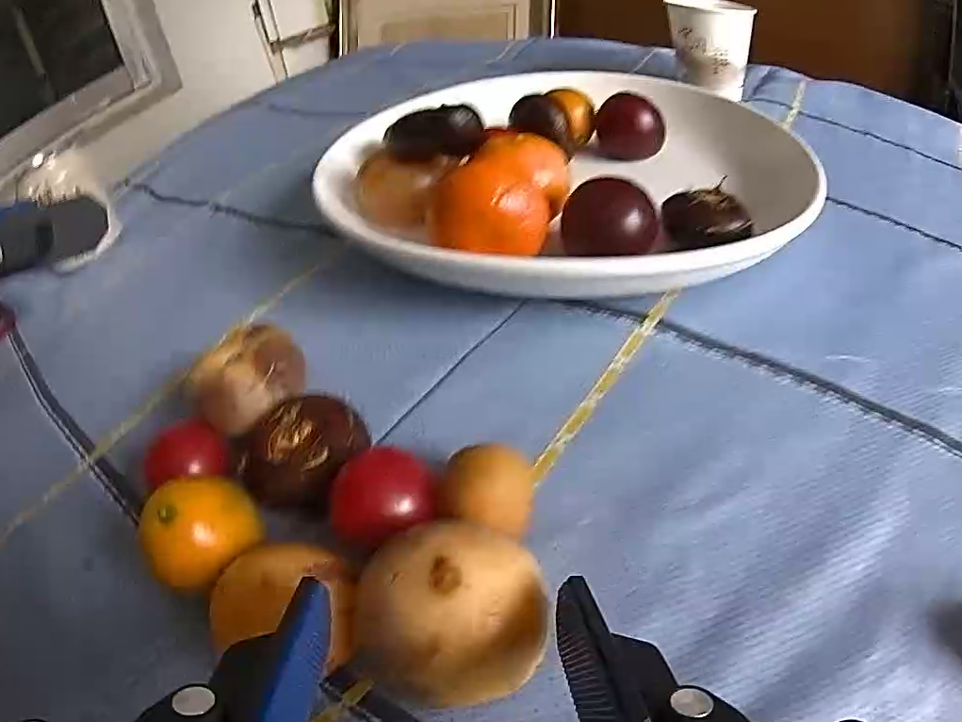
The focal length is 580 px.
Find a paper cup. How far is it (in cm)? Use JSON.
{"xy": [711, 29], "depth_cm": 31.5}
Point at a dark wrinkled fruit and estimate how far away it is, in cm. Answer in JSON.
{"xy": [695, 217], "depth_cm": 20.1}
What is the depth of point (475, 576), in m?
0.120
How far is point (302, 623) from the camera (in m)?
0.102
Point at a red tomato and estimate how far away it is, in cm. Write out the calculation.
Position in the image: (386, 488)
Edges: (330, 516), (429, 471)
Span in the image = sqrt((429 - 330)**2 + (516 - 471)**2) = 109 px
Physical span ~ 2.9 cm
Depth = focal length * physical span / span in the image = 580 * 2.9 / 109 = 15.4 cm
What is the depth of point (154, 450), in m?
0.176
